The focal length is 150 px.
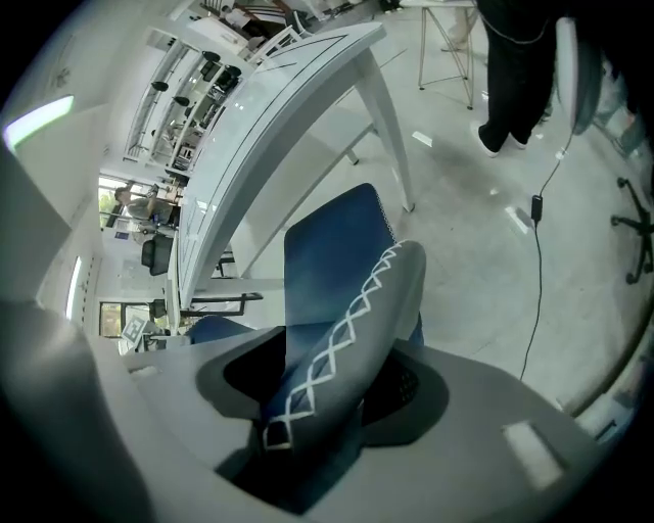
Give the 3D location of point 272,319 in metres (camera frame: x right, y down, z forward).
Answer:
(-0.476, 0.550, 1.314)

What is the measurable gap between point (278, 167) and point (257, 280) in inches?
17.60

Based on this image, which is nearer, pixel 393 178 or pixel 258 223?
pixel 258 223

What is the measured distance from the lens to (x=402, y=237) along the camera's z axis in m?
0.769

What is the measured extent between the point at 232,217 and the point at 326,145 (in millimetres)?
303

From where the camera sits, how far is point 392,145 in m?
0.326

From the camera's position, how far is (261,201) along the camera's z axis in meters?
0.502

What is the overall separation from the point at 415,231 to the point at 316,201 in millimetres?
707

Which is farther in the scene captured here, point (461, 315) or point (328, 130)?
point (461, 315)

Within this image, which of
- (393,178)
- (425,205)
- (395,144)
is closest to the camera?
(395,144)

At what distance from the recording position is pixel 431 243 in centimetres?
68.4

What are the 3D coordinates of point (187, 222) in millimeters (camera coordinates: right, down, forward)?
(-448, -119, 401)

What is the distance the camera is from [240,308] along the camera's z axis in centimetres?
154.8

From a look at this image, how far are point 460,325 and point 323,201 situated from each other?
110.4 centimetres

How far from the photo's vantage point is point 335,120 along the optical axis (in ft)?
1.147

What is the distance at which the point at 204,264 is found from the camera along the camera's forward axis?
322mm

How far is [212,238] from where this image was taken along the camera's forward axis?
27.0cm

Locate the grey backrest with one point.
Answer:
(347, 336)
